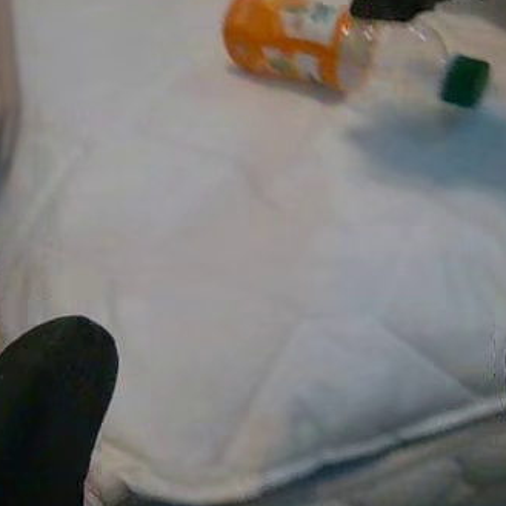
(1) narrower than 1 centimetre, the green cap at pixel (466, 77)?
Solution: No
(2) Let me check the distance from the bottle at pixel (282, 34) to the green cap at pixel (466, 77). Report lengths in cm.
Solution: Roughly 12.1 centimetres
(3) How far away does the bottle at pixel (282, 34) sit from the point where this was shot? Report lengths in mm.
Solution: Roughly 405 millimetres
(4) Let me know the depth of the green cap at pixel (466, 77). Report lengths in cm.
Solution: Roughly 36.9 centimetres
